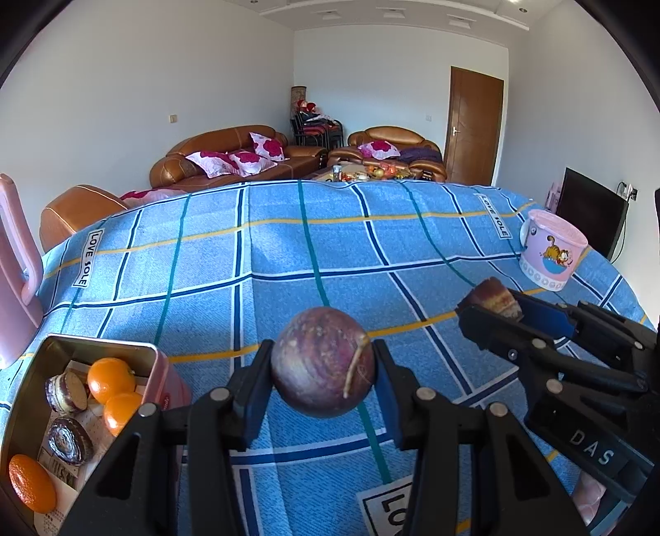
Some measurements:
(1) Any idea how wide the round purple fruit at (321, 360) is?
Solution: roughly 1.6 inches
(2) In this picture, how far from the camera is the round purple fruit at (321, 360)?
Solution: roughly 3.5 inches
